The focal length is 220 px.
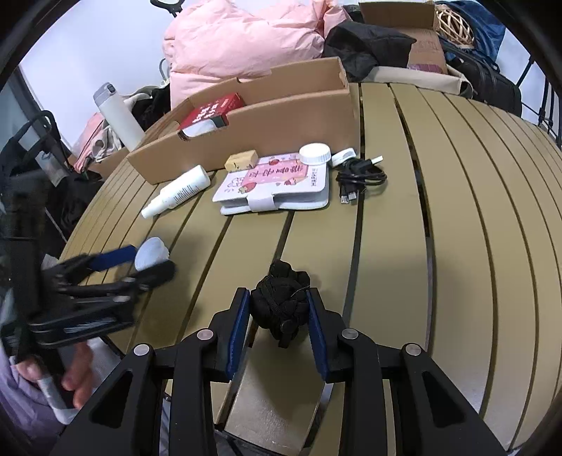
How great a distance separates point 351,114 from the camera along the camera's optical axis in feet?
0.545

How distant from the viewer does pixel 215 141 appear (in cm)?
21.9

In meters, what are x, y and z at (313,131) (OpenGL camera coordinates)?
(0.036, 0.104, -0.191)

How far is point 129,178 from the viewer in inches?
14.83

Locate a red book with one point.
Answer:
(214, 108)

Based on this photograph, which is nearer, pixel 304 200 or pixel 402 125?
pixel 304 200

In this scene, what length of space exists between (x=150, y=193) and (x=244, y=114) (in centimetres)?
20.7

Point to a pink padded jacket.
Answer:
(246, 38)

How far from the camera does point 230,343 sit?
6.9 centimetres

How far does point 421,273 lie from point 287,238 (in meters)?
0.106

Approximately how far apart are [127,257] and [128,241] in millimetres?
61

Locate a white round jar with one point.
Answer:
(315, 154)

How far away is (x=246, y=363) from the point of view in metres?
0.127

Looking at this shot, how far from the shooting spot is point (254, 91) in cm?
33.7

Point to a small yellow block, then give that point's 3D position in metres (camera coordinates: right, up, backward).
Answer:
(242, 161), at (-0.036, 0.078, -0.206)

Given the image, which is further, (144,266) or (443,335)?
(144,266)

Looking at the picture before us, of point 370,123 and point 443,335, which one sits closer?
point 443,335

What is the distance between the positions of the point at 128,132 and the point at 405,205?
0.591 metres

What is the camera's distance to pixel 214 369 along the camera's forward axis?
5.9 centimetres

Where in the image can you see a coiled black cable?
(361, 177)

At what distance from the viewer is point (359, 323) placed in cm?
12.2

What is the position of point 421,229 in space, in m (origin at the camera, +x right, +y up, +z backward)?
(0.112, 0.007, -0.142)

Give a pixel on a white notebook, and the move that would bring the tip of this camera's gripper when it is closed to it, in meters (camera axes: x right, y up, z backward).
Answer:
[277, 186], offset (-0.001, 0.080, -0.047)
